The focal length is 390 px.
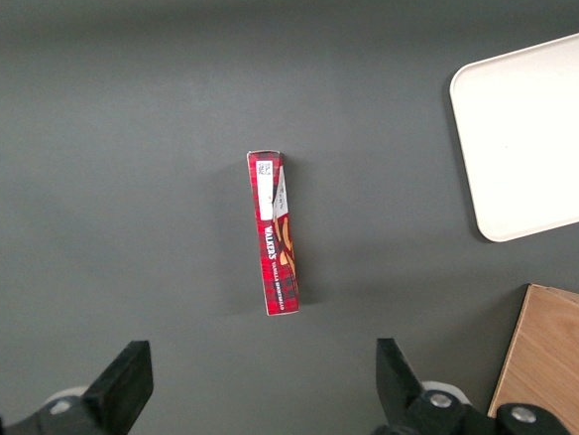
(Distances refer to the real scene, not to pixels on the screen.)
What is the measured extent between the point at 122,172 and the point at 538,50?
63.2 cm

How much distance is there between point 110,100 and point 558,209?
2.257 feet

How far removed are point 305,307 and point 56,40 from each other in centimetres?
54.0

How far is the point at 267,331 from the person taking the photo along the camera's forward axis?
60.9 cm

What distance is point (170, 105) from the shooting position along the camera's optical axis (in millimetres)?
564

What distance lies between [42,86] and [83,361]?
42.9cm

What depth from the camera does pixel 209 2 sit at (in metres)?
0.55

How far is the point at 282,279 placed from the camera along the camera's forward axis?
49.3 cm

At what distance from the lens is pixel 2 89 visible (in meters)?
0.56

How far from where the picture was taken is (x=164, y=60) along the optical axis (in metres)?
0.56

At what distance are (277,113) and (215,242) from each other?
215 millimetres

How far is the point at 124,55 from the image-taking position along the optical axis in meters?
0.56

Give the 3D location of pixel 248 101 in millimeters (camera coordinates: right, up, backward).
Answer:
(-60, 169, -563)

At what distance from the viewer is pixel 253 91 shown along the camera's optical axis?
1.839ft

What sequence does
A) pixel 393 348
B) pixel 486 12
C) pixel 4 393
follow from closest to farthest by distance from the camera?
pixel 393 348, pixel 486 12, pixel 4 393

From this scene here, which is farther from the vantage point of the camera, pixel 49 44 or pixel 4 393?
pixel 4 393

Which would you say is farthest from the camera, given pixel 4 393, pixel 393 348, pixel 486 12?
pixel 4 393

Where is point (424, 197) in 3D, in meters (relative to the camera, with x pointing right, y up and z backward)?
(0.204, 0.030, -0.578)

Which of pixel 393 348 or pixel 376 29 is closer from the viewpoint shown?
pixel 393 348

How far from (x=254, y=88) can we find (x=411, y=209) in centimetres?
29.4

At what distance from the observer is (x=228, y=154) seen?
573 mm

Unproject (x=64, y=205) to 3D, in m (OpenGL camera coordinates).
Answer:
(-0.344, 0.019, -0.585)
